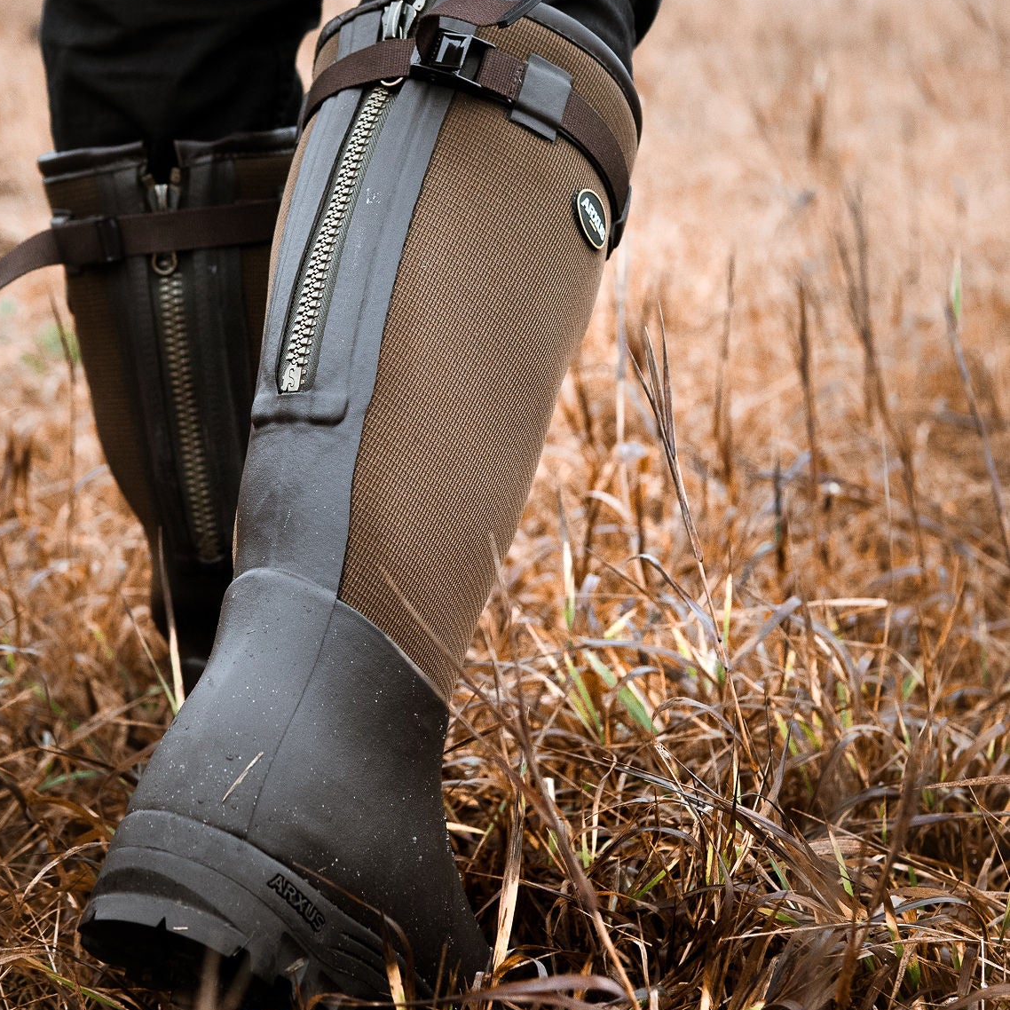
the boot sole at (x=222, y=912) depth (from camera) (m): 0.627
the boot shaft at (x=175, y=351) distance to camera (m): 0.912
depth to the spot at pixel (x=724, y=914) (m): 0.692
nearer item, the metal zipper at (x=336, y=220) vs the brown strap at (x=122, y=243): metal zipper
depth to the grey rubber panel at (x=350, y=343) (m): 0.715
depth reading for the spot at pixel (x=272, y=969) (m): 0.630
